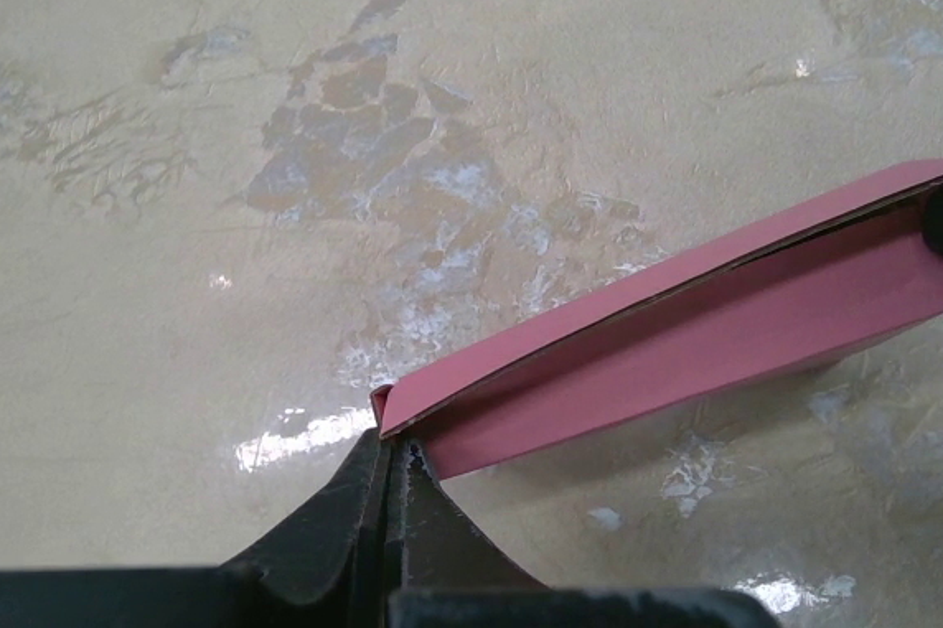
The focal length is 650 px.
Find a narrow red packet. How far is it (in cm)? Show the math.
Position in the image: (828, 276)
Edge pixels: (653, 268), (703, 393)
Size in the image = sqrt((703 - 653)^2 + (393 - 268)^2) = 135 px
Physical size ≈ 2.8 cm
Depth = focal length * physical size / size in the image = 650 * 2.8 / 135 = 13.5 cm
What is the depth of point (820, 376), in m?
0.20
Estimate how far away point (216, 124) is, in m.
0.28
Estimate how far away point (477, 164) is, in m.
0.24
